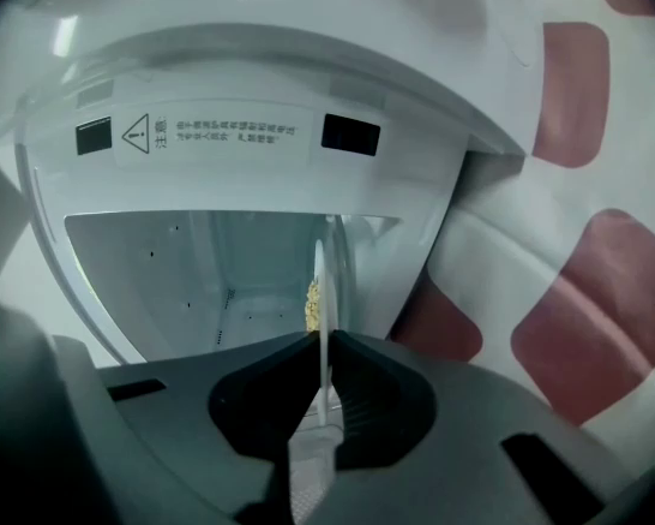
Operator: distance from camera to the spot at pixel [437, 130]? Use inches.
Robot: 2.3 inches
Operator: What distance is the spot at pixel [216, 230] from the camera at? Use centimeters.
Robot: 30.8 centimeters
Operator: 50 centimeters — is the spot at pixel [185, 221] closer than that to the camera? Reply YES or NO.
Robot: YES
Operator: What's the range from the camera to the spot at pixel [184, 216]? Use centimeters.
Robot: 22.0 centimeters
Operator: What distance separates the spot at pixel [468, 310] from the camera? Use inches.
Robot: 3.6 inches
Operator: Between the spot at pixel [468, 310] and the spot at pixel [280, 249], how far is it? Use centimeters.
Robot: 34.4 centimeters
